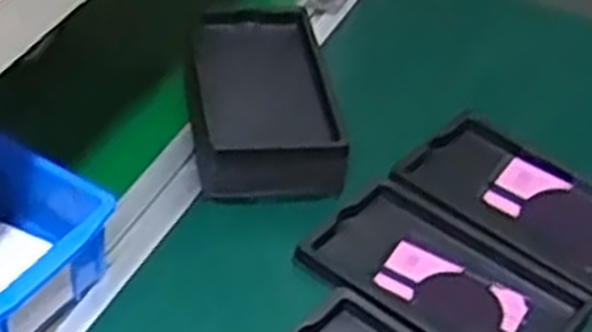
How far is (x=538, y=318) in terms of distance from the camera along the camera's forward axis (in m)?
0.612

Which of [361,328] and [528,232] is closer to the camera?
[361,328]

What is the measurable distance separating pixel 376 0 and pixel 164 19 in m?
0.196

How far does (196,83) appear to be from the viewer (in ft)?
2.196

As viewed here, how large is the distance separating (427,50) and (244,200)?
336 millimetres

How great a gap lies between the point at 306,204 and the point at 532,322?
16.1cm

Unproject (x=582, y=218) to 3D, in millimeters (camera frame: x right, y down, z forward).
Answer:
(186, 36, 672)

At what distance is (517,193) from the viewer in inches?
26.97

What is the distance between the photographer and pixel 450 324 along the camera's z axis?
1.962ft

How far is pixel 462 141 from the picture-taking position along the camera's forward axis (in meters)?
0.711

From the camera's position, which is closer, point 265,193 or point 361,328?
point 361,328

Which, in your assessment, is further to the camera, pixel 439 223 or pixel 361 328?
pixel 439 223

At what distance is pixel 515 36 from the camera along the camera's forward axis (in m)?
0.937

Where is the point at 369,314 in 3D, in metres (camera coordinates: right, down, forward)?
(0.044, 0.089, 0.588)

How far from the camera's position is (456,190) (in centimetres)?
67.7

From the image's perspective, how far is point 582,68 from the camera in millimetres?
915

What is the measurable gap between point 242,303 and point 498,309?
170 millimetres

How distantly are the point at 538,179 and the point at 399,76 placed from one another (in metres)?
0.288

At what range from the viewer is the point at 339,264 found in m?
0.612

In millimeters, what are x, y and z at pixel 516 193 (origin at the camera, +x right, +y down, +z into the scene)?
(147, 20, 685)

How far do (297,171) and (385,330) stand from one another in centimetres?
12.5
